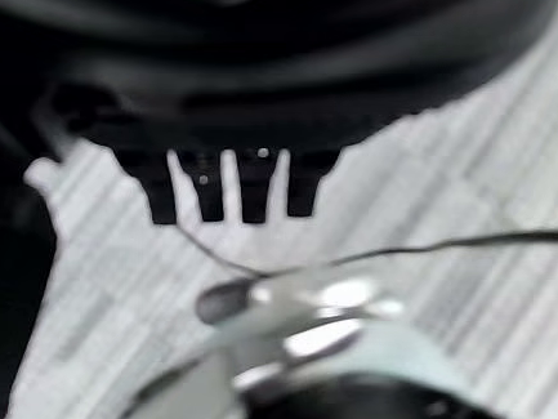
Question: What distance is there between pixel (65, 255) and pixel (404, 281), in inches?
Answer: 22.0 in

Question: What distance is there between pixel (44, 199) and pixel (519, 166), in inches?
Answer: 31.8 in

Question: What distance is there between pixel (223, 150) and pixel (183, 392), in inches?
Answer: 4.5 in

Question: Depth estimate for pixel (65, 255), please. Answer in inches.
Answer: 23.8 in

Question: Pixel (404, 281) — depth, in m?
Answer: 0.657 m

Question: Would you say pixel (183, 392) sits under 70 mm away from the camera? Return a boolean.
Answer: false

